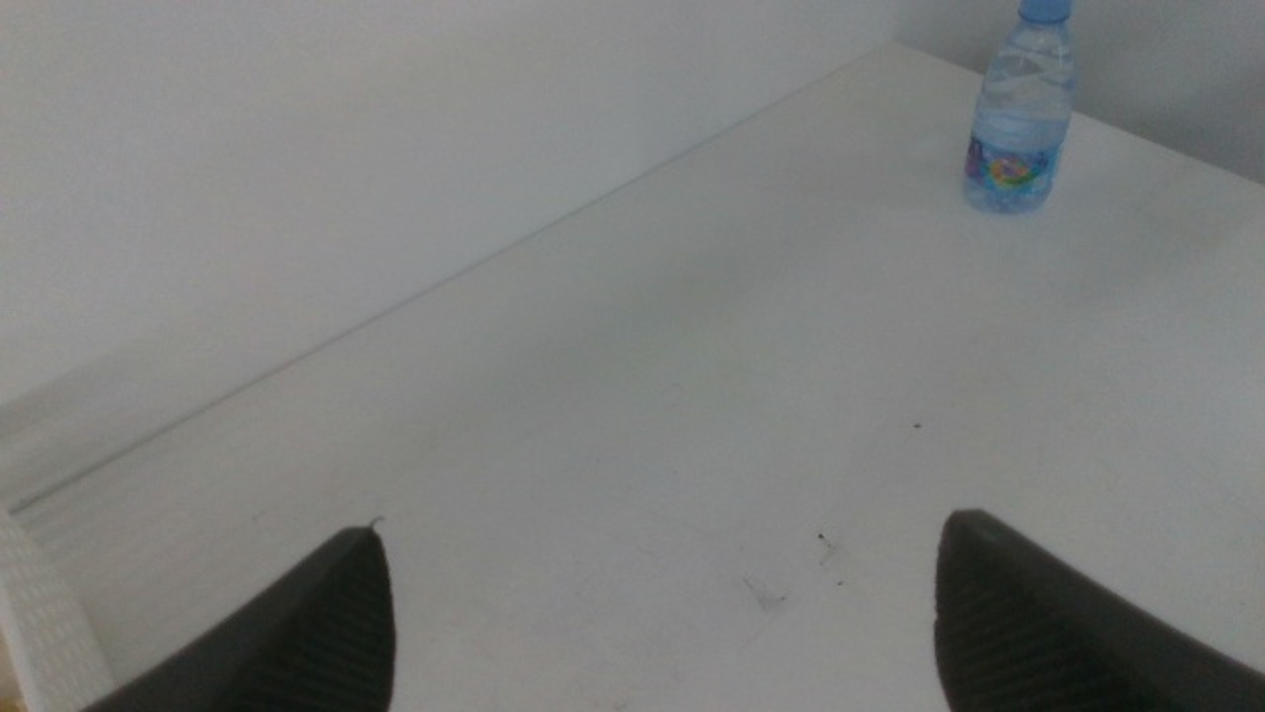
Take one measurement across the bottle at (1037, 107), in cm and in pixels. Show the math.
Actual size ≈ 6.2 cm
Edge pixels: (979, 97), (1070, 113)
Size in pixels = √((1070 - 979)² + (113 - 97)²) = 92 px
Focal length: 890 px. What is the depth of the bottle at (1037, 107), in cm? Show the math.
Distance = focal length · actual size / size in pixels = 890 · 6.2 / 92 = 60.0 cm
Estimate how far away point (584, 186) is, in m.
0.74
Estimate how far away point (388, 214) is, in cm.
64.0
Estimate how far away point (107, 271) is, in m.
0.54
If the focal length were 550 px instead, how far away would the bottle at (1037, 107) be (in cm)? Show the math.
Distance = focal length · actual size / size in pixels = 550 · 6.2 / 92 = 37.1 cm
